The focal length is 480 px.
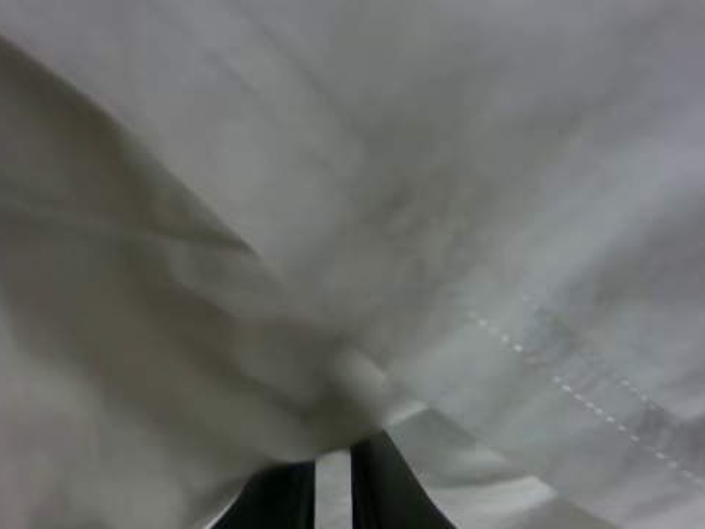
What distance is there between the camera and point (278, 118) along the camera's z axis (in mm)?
89

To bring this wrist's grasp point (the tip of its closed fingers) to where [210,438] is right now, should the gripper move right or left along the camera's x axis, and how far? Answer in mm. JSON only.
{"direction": "left", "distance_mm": 30}

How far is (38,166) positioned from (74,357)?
43 millimetres

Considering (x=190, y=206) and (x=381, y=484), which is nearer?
(x=381, y=484)

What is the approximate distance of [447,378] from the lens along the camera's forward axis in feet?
0.37

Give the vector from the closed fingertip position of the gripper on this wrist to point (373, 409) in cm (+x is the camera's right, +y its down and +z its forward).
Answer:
(0.9, 0.1, 1.9)

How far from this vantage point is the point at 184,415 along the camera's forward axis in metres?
0.11

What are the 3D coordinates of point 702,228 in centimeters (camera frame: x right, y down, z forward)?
(7.6, -0.8, 10.5)

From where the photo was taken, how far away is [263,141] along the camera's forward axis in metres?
0.09

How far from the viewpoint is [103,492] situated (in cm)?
11.6

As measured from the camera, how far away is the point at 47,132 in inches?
3.30

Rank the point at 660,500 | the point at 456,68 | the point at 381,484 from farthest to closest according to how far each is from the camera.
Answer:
1. the point at 660,500
2. the point at 456,68
3. the point at 381,484

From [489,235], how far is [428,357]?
1.21 inches

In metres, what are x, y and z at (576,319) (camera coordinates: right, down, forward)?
(0.052, 0.013, 0.111)

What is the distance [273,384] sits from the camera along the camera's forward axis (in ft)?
0.36

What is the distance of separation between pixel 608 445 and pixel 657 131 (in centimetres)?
8.1

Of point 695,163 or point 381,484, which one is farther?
point 695,163

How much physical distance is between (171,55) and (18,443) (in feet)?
0.32

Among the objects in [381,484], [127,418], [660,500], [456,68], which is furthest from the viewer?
[660,500]

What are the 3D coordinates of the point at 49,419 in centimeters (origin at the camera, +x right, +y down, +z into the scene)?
(-7.1, 3.6, 10.9)

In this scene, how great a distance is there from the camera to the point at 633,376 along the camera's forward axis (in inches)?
4.73

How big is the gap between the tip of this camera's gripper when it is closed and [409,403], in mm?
28

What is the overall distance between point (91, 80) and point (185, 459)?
86 millimetres

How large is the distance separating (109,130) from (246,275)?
37 millimetres

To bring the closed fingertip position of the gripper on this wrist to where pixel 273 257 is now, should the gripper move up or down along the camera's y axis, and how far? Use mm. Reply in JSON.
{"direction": "up", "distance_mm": 35}

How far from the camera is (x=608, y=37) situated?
0.275 feet

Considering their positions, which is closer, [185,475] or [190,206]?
[190,206]
